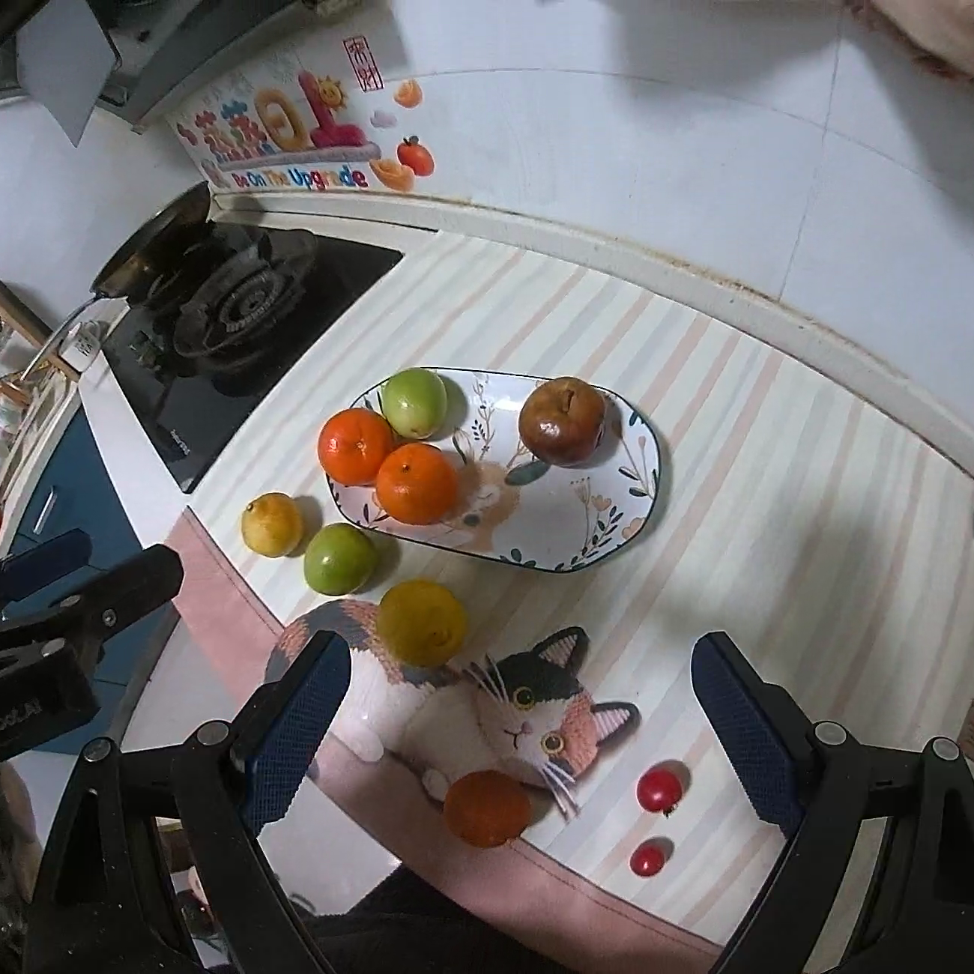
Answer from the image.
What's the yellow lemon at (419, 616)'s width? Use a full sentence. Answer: The span of the yellow lemon at (419, 616) from edge to edge is 2.4 inches.
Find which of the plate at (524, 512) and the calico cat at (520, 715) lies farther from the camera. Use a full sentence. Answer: Checking the plate at (524, 512) against the calico cat at (520, 715), the farther from the camera turns out to be the plate.
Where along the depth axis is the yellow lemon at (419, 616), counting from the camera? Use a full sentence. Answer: The distance between the lens and the yellow lemon at (419, 616) is 11.3 inches.
